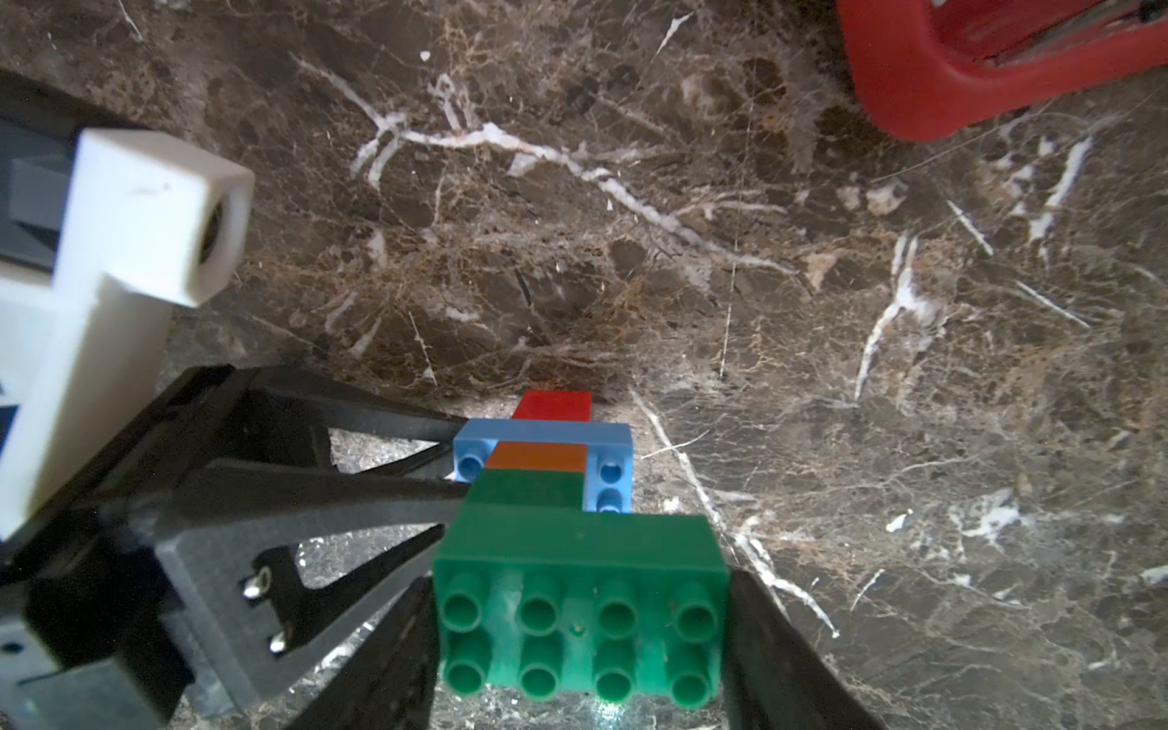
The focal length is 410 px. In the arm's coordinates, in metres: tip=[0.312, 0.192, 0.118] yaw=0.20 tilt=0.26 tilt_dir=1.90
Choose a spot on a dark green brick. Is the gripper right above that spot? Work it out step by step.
Dark green brick: at (582, 556)
Where the gripper would land: (585, 596)
Error right in the picture: about 0.000 m
Error up in the picture: about 0.013 m
Picture right, in the arm's axes = (cos(yaw), sin(yaw)) = (cos(0.20), sin(0.20)) = (0.980, 0.199)
Picture up, in the arm's axes = (-sin(yaw), cos(yaw)) = (-0.199, 0.980)
Move = error right * picture right + error up * picture up = 0.000 * (0.980, 0.199) + 0.013 * (-0.199, 0.980) = (-0.003, 0.013) m
New position = tip + move = (0.312, 0.192) + (-0.003, 0.013) = (0.309, 0.205) m
Distance to move = sqrt((-0.003)^2 + 0.013^2) = 0.013 m
Lined up (within 0.02 m)? 0.013 < 0.02, so yes
